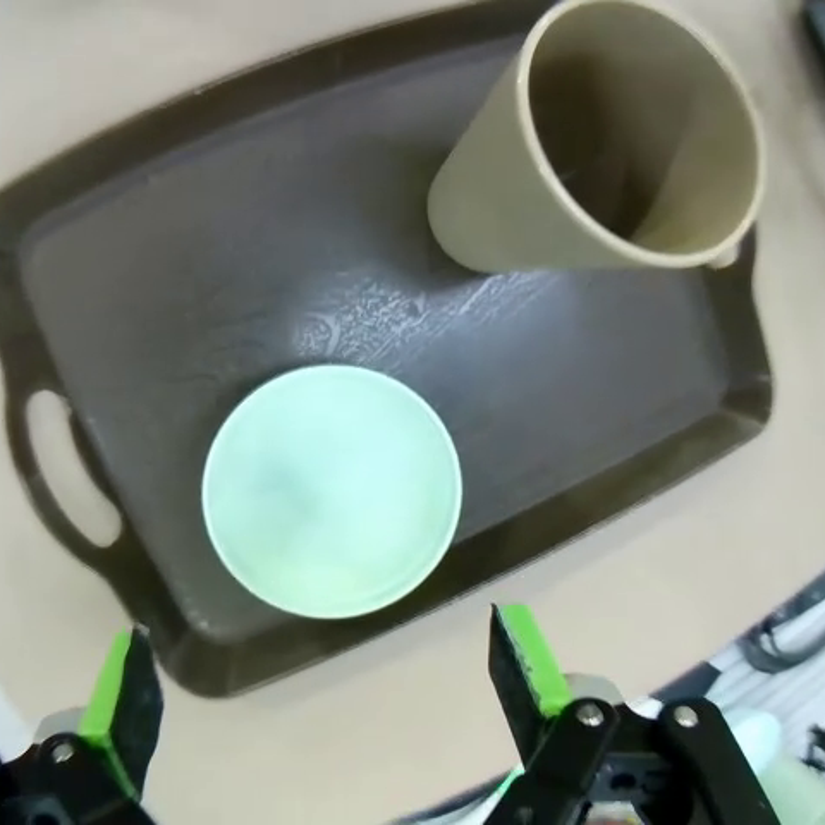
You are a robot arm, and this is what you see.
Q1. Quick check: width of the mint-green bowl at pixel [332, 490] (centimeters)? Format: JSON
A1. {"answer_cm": 11.5}

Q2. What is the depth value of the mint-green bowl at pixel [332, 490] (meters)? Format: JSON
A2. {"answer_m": 0.315}

